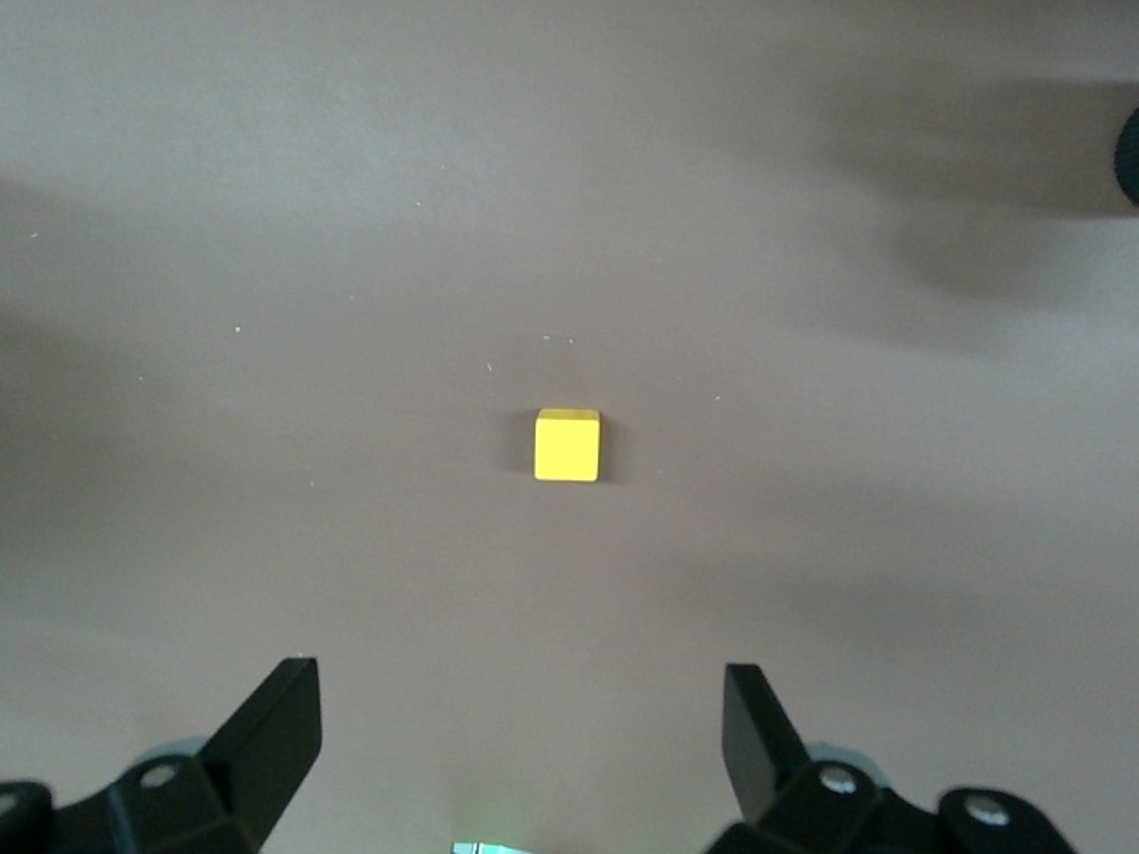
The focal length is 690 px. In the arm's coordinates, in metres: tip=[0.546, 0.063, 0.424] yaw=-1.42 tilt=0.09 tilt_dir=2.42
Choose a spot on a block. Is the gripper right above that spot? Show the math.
Block: pixel (566, 447)
Spot straight below the gripper: (589, 420)
Gap right in the picture ≈ -0.018 m
Gap up in the picture ≈ -0.020 m
Picture right, in the arm's axes = (cos(yaw), sin(yaw)) = (cos(-1.42), sin(-1.42)) = (0.150, -0.989)
Picture up, in the arm's axes = (-sin(yaw), cos(yaw)) = (0.989, 0.150)
Move = gap right · picture right + gap up · picture up = -0.018 · (0.150, -0.989) + (-0.020) · (0.989, 0.150) = (-0.022, 0.015) m
New position = tip + move = (0.546, 0.063) + (-0.022, 0.015) = (0.524, 0.078) m
Distance to move = √((-0.022)² + 0.015²) = 0.027 m
Lined up (within 0.02 m)? 0.027 ≥ 0.02, so no
